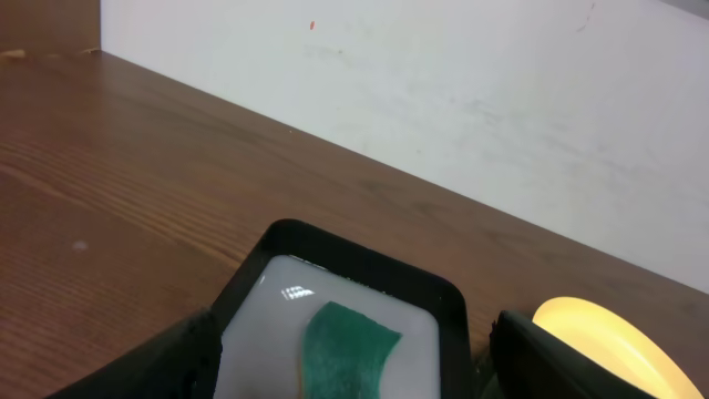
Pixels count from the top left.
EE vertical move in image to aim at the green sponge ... down
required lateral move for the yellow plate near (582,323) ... right
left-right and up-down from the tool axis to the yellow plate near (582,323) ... 0.231 m right, then 0.202 m down
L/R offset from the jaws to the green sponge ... 0.006 m left
